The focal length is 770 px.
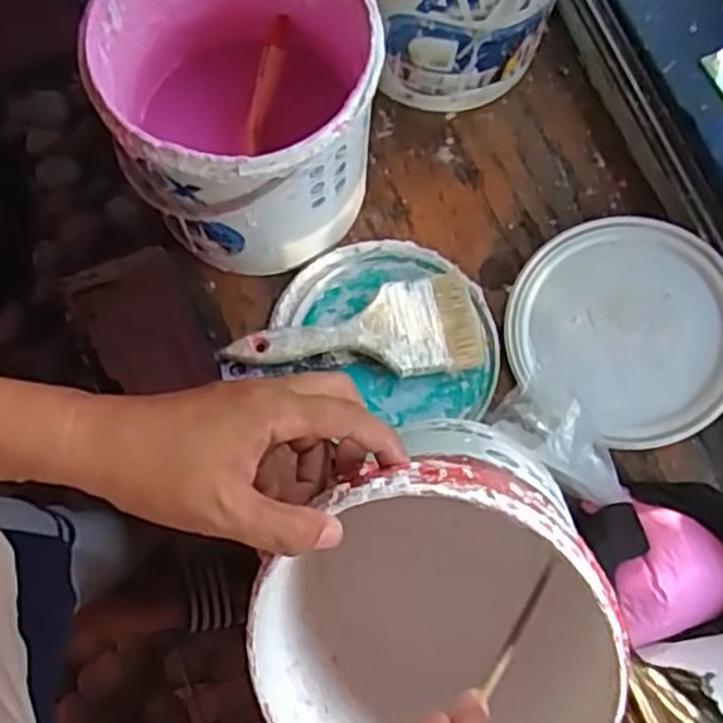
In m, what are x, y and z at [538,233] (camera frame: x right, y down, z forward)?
(0.148, -0.107, 0.644)

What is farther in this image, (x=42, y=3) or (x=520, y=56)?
(x=42, y=3)

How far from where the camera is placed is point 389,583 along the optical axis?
0.547 meters

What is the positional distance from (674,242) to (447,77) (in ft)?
0.729

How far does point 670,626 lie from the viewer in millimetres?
524

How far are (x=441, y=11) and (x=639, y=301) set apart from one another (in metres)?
0.265

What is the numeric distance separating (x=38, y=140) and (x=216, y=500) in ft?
4.456

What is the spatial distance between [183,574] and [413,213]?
81.2cm

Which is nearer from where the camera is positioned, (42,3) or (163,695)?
(163,695)

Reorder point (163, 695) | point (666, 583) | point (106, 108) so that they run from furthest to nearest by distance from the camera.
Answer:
point (163, 695) > point (666, 583) > point (106, 108)

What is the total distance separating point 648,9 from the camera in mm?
650

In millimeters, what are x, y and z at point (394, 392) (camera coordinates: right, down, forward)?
(25, 23, 588)

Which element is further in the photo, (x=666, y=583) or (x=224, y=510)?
(x=666, y=583)

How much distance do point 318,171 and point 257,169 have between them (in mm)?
53

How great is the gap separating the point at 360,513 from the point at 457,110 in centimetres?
35.3

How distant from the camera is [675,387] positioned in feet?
1.932

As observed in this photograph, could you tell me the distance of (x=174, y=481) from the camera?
33.7 cm

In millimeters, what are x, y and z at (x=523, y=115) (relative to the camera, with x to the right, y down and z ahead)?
(142, -216, 671)

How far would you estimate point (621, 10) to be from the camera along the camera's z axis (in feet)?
2.105

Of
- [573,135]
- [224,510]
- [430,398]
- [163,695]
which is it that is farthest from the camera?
[163,695]

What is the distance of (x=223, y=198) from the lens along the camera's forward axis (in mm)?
483

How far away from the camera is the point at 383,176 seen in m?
0.650

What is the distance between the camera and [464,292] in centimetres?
59.7
